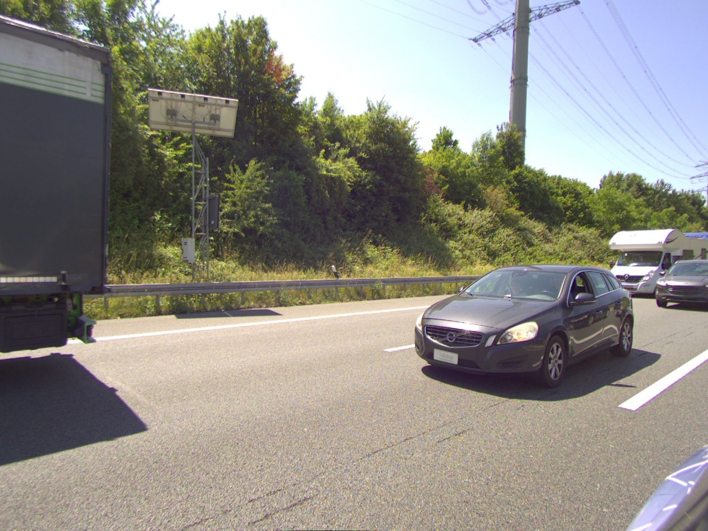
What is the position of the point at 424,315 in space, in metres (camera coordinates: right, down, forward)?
(0.97, 0.67, 6.20)

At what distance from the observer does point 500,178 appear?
43439 millimetres

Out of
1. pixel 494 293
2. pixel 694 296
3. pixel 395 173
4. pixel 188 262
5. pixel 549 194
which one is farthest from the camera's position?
pixel 549 194

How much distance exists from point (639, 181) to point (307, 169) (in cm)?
7365

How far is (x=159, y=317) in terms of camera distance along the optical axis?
1075 cm

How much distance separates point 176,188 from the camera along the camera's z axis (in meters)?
18.2

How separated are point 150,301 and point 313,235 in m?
11.2

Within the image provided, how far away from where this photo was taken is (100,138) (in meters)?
5.03

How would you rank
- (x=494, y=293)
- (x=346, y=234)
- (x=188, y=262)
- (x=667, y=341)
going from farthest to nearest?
(x=346, y=234)
(x=188, y=262)
(x=667, y=341)
(x=494, y=293)

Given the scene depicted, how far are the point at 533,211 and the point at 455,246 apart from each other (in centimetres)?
2212

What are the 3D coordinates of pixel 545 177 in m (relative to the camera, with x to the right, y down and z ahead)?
(22.37, -9.95, 52.81)

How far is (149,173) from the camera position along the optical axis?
1735 cm

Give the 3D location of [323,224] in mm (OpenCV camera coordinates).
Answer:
(-1532, -1971, 21897)

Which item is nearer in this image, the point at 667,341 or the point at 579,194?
the point at 667,341

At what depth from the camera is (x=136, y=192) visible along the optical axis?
16919 mm

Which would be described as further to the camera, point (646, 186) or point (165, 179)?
point (646, 186)

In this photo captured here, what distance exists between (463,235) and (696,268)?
591 inches

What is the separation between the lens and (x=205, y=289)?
12.8 m

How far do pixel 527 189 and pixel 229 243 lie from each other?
128 ft

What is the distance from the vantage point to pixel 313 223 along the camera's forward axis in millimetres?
22140

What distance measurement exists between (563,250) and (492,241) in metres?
11.1

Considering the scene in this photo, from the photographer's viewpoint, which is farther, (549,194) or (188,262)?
(549,194)

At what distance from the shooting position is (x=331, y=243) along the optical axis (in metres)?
22.4
